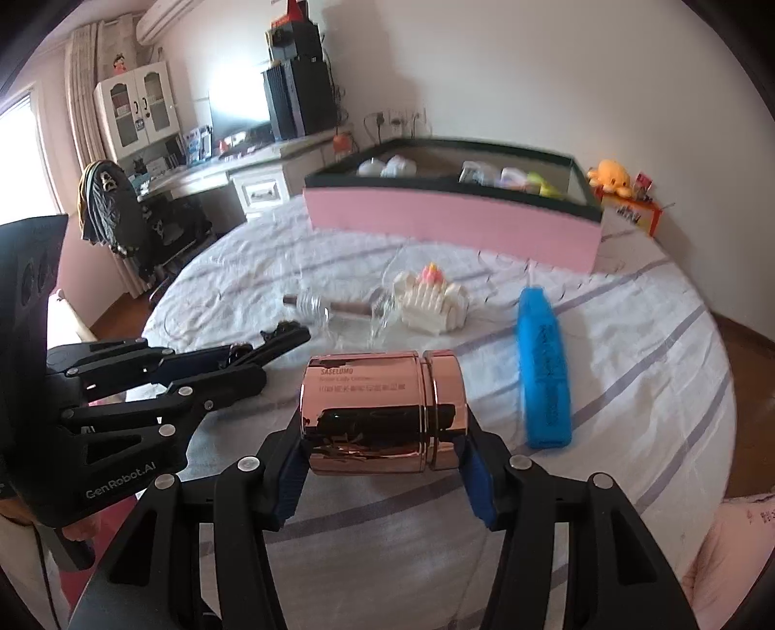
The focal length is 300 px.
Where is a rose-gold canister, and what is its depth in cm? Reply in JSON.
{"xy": [394, 412], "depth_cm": 8.7}
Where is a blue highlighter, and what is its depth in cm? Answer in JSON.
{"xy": [539, 338], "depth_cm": 14.3}
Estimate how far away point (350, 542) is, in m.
0.095
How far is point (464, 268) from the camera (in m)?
0.220
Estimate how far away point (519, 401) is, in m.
0.134
